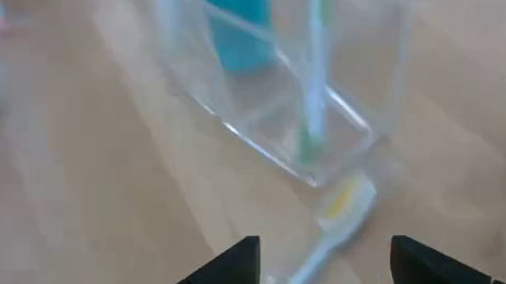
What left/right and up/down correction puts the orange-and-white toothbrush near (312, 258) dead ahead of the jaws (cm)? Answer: left 0.2 centimeters, down 2.4 centimeters
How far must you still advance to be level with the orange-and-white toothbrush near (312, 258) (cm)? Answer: around 3.2 centimeters
